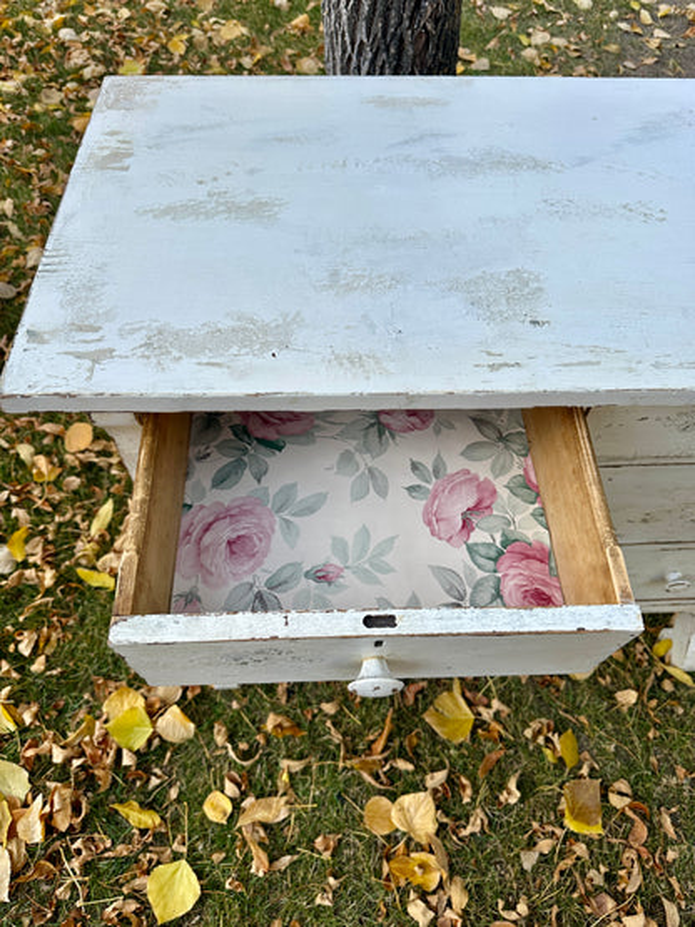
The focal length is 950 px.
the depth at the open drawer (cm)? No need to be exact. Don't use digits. seventy-six centimetres
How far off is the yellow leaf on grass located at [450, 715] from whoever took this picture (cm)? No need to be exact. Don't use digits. ninety-five centimetres
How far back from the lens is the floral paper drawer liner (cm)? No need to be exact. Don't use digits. seventy-nine centimetres
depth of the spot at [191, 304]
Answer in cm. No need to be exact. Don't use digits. sixty-five centimetres
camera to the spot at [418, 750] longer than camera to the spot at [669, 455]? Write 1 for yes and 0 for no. 1
